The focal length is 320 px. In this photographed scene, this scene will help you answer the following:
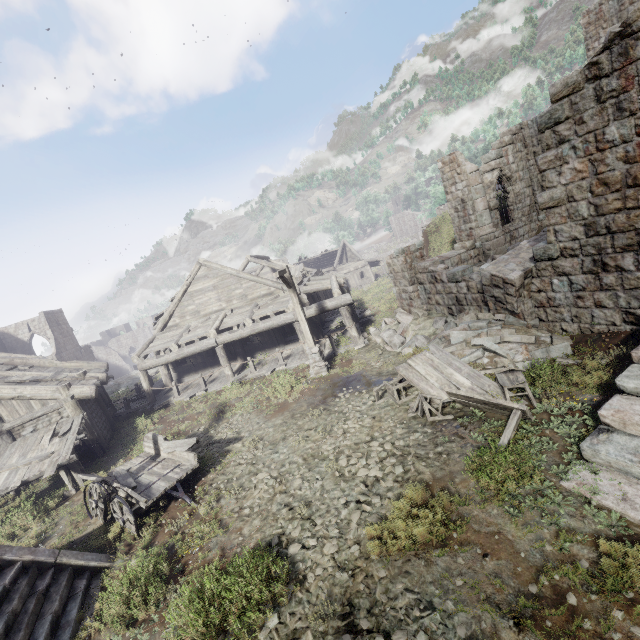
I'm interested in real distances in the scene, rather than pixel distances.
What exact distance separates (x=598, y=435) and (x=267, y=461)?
731 centimetres

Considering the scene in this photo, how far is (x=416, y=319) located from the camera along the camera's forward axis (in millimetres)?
13891

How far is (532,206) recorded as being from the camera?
17.9 m

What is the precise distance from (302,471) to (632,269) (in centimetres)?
925

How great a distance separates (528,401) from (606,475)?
2.49 meters

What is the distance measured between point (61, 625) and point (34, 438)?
30.1 ft

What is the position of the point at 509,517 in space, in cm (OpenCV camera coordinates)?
(302, 314, 509)

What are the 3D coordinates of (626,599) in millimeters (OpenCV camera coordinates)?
(3594, 3277, 3752)

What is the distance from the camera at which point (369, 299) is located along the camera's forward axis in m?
24.0

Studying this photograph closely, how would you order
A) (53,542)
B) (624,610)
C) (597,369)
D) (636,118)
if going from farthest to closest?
(53,542)
(597,369)
(636,118)
(624,610)

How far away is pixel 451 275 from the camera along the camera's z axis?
1236cm

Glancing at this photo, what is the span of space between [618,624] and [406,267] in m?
12.0

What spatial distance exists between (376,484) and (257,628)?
3.11 meters

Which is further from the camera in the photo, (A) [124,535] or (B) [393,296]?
(B) [393,296]

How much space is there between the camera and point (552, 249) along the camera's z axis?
29.0 ft

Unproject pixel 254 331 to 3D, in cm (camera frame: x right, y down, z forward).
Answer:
(-326, 57, 1591)

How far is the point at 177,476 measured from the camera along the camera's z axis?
27.7ft

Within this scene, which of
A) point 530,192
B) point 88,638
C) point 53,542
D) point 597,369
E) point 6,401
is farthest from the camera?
point 530,192

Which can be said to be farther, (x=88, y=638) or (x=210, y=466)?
(x=210, y=466)

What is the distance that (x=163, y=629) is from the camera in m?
5.21

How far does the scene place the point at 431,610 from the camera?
4238 millimetres

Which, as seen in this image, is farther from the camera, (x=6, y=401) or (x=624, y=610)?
(x=6, y=401)

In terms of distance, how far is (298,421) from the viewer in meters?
10.4
